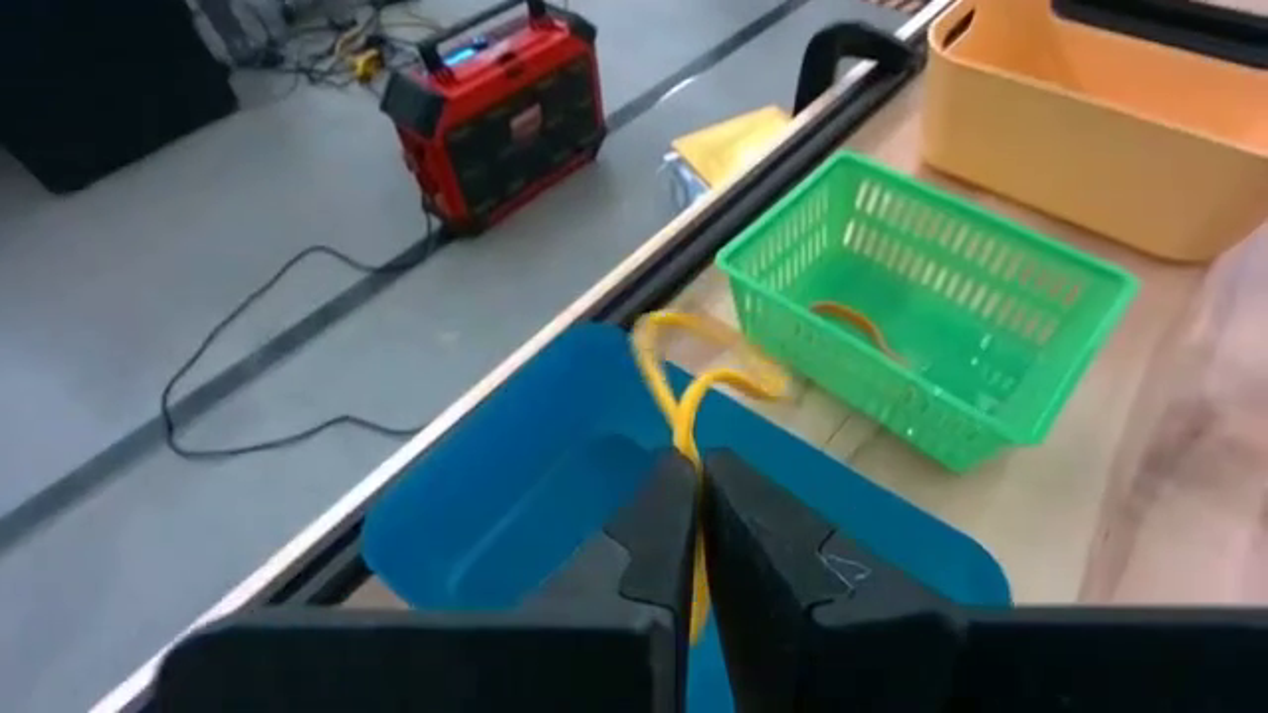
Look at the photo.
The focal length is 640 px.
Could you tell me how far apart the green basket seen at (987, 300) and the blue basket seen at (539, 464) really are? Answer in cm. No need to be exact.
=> 24 centimeters
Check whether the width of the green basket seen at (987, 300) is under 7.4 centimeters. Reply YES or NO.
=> NO
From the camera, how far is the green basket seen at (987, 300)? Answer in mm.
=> 325 millimeters
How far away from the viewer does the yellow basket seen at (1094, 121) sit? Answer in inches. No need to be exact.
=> 13 inches
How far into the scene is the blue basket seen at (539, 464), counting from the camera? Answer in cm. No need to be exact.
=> 29 centimeters
